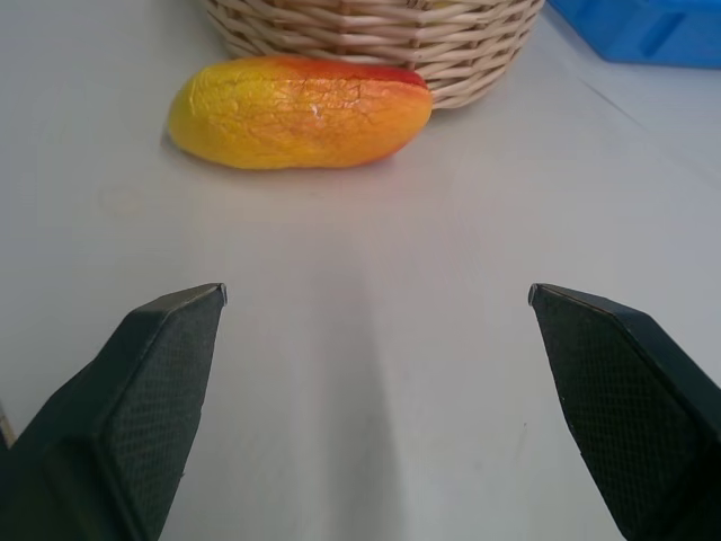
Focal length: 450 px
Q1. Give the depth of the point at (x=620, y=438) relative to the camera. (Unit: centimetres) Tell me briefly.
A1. From the lens, the point at (x=620, y=438) is about 7.0 cm away.

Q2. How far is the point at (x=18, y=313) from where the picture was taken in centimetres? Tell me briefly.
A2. The camera sees the point at (x=18, y=313) at a depth of 15.4 cm.

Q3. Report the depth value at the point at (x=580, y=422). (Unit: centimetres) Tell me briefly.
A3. Measured from the camera, the point at (x=580, y=422) is 8.1 cm away.

